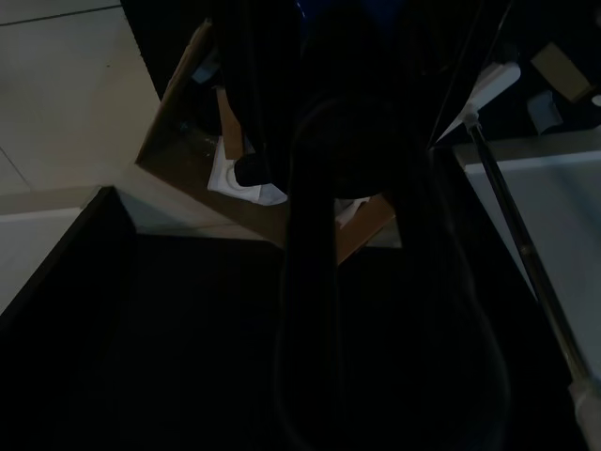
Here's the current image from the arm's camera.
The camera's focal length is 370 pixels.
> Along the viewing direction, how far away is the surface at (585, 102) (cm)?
79.9
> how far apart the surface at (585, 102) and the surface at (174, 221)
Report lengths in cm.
100.9
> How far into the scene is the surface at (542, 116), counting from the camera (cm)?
81.9
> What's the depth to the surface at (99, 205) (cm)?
86.9
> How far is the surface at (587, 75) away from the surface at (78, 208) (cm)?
118.4
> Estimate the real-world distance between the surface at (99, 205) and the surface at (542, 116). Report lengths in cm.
103.4
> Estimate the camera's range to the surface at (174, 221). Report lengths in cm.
99.0
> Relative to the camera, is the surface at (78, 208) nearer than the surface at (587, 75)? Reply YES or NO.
NO.
